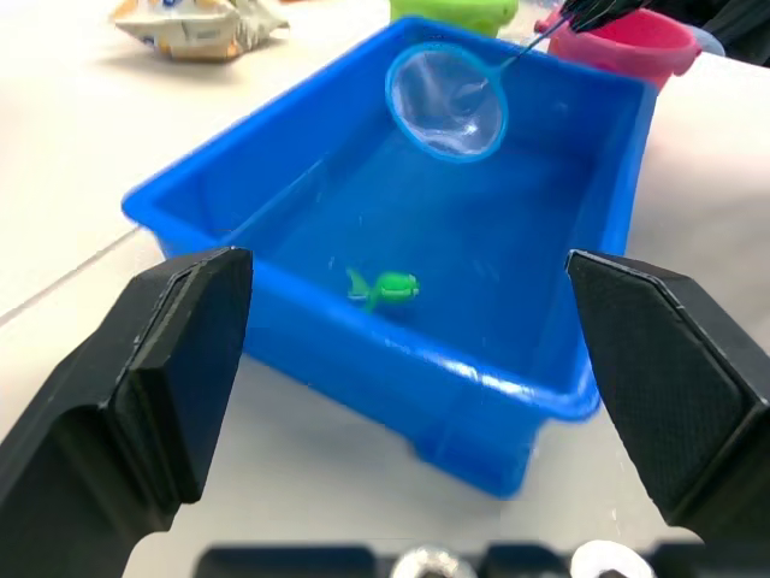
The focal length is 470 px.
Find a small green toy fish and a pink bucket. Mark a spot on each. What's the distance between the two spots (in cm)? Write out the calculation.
Small green toy fish: at (394, 288), depth ≈ 23.1 cm
Pink bucket: at (671, 51), depth ≈ 32.1 cm
Difference in the image plane ≈ 25.5 cm
Depth difference = 32.1 - 23.1 = 9.0 cm
Distance = sqrt(difference in the image plane^2 + depth difference^2) = sqrt(25.5^2 + 9.0^2) = 27.0 cm
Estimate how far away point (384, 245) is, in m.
0.27
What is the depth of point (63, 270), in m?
0.25
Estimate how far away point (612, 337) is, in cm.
8.0
